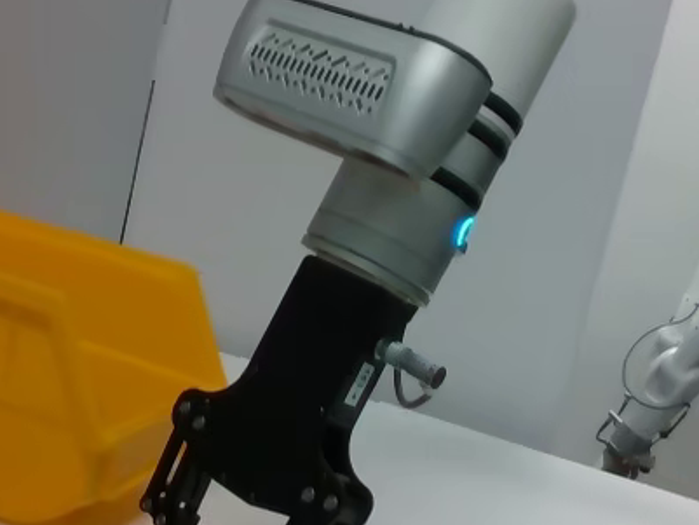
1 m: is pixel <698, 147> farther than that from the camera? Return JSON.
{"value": true}
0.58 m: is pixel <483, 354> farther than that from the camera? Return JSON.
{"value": true}
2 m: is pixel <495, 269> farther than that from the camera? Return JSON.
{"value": false}
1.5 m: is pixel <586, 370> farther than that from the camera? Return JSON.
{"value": true}
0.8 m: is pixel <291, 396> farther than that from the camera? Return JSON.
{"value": false}
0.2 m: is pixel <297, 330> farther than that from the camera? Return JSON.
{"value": true}
